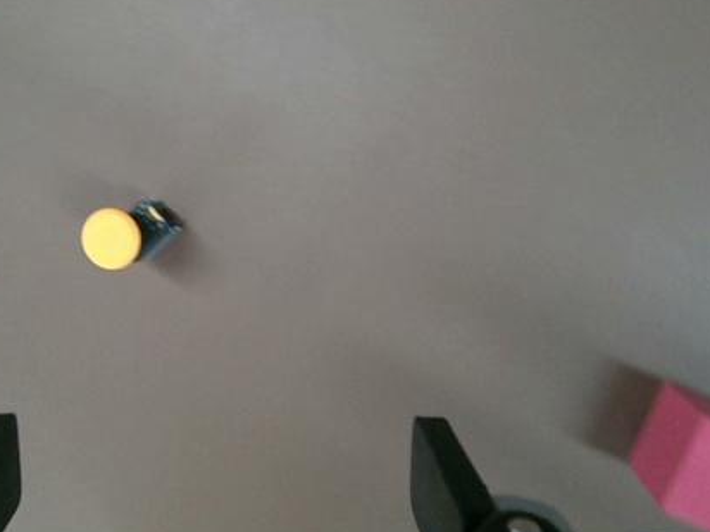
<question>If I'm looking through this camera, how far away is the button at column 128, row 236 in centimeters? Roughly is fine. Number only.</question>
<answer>41</answer>
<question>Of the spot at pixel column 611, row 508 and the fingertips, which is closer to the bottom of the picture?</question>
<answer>the spot at pixel column 611, row 508</answer>
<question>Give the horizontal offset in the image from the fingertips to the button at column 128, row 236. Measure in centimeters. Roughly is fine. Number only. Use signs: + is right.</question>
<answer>-7</answer>
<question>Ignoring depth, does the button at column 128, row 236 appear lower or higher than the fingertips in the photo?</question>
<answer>higher</answer>
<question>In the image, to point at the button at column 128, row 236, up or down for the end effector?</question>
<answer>up</answer>
